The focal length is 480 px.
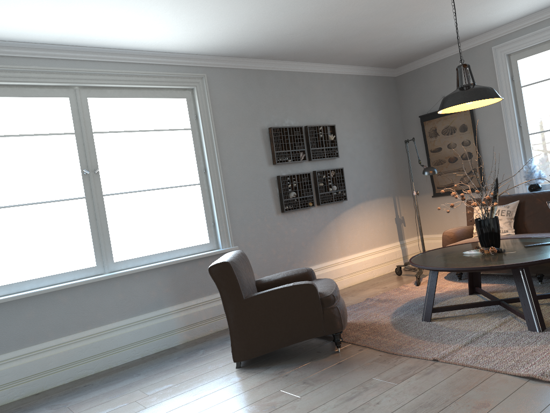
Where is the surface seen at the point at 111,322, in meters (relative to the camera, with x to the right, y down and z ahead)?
(-1.40, 1.02, 4.09)

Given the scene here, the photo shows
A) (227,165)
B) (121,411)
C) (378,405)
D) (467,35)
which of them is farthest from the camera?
(467,35)

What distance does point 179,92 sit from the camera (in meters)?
4.74

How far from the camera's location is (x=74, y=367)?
3840mm

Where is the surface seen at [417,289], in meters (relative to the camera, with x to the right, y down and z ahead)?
(1.48, 0.89, 4.95)

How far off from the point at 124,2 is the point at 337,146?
3.17 meters

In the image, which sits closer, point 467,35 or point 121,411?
point 121,411

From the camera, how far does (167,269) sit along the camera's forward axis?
4449 mm

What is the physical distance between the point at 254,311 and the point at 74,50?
2685 millimetres

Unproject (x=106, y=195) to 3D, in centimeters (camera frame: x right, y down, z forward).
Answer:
(-149, -7, 421)

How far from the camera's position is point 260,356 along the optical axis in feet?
12.0

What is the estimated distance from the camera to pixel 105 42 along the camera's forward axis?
4.09m

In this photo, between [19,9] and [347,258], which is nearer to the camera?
[19,9]

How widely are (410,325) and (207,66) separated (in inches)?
125

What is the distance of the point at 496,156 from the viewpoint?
5824mm

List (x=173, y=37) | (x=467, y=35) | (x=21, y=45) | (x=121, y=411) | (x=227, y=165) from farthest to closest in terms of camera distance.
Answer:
(x=467, y=35), (x=227, y=165), (x=173, y=37), (x=21, y=45), (x=121, y=411)

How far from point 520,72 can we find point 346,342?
392cm

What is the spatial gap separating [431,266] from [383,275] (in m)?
2.63

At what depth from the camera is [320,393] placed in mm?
2800

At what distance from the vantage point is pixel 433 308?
3.85 metres

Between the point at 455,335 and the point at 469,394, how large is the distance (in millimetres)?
952

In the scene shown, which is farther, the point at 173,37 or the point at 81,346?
the point at 173,37

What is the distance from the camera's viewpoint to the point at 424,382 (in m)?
2.73
